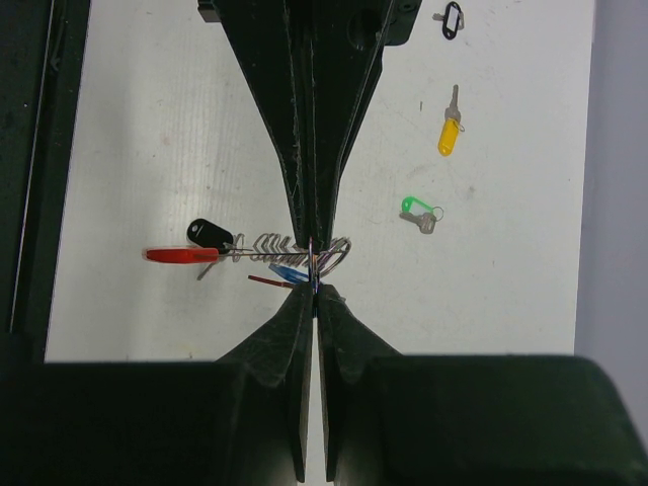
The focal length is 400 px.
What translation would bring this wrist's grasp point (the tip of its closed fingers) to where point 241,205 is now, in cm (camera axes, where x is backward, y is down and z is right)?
(-22.0, -5.3, -7.1)

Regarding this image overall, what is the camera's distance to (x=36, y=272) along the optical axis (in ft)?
0.973

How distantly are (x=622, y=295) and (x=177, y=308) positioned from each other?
2.054ft

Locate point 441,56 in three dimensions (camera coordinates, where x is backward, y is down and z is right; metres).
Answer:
(-0.493, -0.231, 0.149)

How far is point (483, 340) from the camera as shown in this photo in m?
0.526

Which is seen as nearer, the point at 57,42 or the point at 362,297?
the point at 57,42

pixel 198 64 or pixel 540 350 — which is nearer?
pixel 198 64

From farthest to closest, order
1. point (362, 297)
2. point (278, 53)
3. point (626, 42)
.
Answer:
point (626, 42) → point (362, 297) → point (278, 53)

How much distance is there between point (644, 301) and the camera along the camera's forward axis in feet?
1.855

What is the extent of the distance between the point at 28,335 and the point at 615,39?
2.862ft

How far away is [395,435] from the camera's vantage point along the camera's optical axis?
32 mm

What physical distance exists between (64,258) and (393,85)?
372mm

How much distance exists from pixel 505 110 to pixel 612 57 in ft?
0.862

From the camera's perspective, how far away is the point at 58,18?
30.4 centimetres

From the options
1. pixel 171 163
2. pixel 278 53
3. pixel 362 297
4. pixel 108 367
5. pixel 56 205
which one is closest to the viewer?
pixel 108 367

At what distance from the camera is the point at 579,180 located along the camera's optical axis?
2.081 feet

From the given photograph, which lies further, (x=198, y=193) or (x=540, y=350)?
(x=540, y=350)

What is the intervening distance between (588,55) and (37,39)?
0.756 metres

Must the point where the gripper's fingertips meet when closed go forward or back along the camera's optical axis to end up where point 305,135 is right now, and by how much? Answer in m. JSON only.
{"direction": "back", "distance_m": 0.033}

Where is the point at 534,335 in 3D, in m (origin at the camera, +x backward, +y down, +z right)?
(-0.578, 0.137, 0.310)

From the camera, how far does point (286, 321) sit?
104mm

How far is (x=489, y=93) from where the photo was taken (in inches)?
21.02

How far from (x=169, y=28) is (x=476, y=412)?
0.394 metres

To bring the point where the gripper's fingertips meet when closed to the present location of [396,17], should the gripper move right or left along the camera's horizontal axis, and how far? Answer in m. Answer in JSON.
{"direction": "right", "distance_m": 0.029}

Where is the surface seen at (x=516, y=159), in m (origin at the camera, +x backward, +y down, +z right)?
(-0.560, -0.116, 0.275)

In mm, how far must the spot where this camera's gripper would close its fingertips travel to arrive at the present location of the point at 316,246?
18

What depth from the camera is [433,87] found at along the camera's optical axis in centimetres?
48.6
